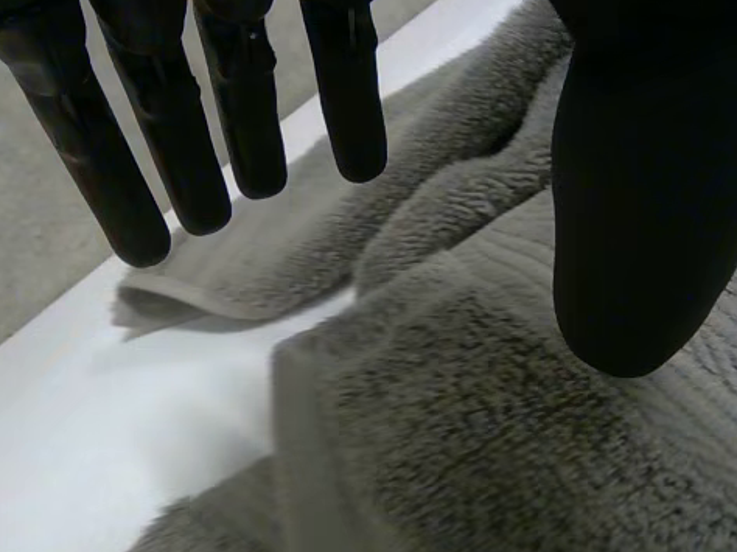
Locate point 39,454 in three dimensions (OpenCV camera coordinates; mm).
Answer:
(-156, 85, 276)

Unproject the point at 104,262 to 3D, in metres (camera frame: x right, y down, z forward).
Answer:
(-0.238, -0.013, 0.543)

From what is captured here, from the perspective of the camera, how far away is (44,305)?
51.5 cm

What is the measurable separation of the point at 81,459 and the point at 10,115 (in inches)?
14.10

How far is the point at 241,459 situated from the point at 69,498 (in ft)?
0.286

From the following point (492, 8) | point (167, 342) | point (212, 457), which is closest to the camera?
point (212, 457)

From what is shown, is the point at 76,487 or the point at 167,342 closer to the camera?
the point at 76,487

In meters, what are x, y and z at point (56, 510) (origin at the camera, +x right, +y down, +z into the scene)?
(-0.122, 0.092, 0.226)

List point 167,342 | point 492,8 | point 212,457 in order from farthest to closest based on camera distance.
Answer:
point 492,8 → point 167,342 → point 212,457

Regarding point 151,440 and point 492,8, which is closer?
point 151,440

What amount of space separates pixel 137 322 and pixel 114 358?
32mm

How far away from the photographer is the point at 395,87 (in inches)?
19.21

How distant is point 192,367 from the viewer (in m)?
0.269

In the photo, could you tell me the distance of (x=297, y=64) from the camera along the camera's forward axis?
638 mm

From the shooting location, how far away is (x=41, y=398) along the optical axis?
335mm

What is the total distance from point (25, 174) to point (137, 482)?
15.06 inches

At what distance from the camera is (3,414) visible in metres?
0.347

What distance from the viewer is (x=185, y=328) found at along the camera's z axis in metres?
0.307

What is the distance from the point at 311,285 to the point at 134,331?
13.8 centimetres

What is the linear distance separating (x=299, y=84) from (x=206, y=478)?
0.518m

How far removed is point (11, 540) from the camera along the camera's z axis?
224 millimetres

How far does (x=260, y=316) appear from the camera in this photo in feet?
0.901

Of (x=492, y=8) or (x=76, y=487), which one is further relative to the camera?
(x=492, y=8)
